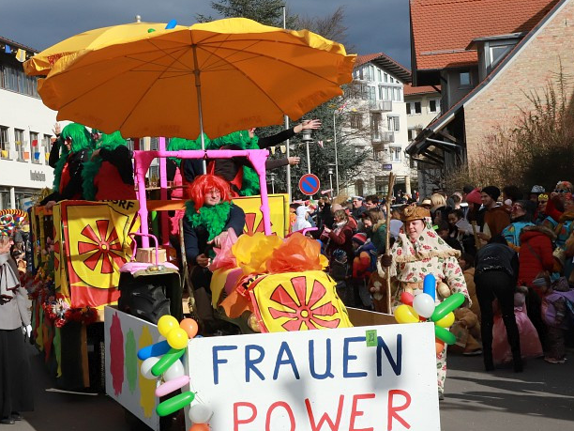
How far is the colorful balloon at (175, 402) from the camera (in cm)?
607.4
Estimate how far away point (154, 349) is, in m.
6.539
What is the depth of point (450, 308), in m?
6.680
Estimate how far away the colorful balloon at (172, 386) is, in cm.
614.1
